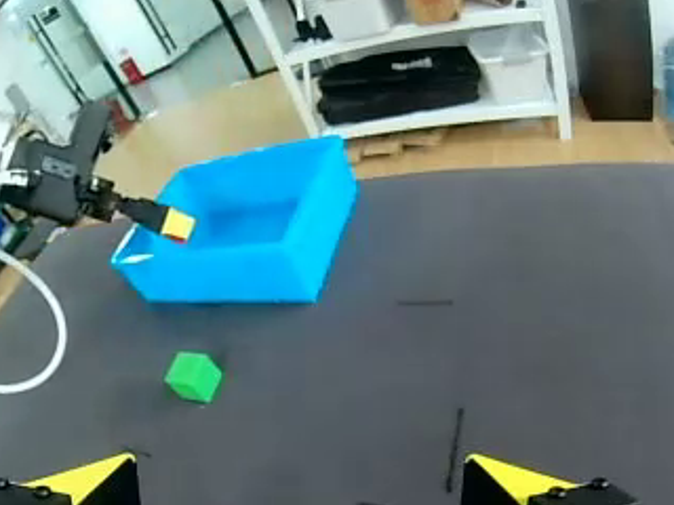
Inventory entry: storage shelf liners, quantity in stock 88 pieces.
[request] the spot at [192, 59] or the spot at [36, 360] nearer to camera
Use a full sentence.
[reply] From the camera's viewpoint, the closer of the spot at [192, 59] and the spot at [36, 360] is the spot at [36, 360].
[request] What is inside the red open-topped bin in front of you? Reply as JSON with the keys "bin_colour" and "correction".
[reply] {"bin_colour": "blue", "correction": "The open-topped bin is blue, not red."}
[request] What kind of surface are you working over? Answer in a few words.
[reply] A dark grey tabletop
[request] The spot at [662, 295] is how far from the camera? Use a full sentence.
[reply] In this image, the depth of the spot at [662, 295] is roughly 270 millimetres.
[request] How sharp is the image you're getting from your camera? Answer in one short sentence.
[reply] The image is somewhat soft and blurry, with little fine detail.
[request] What's the depth of the green cube at [192, 375] in this frame? Use a full sentence.
[reply] From the viewpoint of this photo, the green cube at [192, 375] is 336 millimetres away.
[request] Report the depth value at the spot at [308, 320]. Use a full sentence.
[reply] The camera sees the spot at [308, 320] at a depth of 377 millimetres.
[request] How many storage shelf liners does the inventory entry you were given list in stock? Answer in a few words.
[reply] 88 pieces
